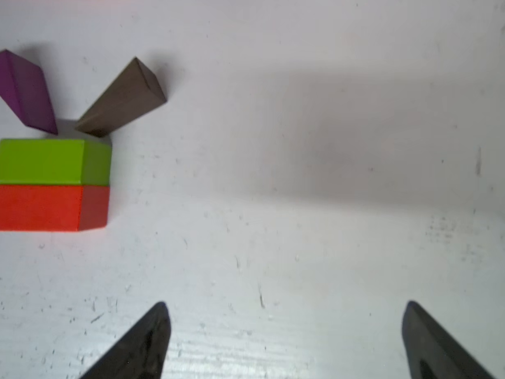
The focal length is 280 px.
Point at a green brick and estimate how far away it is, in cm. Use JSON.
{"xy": [35, 162], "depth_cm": 19.0}
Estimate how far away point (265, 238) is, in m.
0.210
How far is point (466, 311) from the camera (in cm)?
20.1
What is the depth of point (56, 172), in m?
0.189
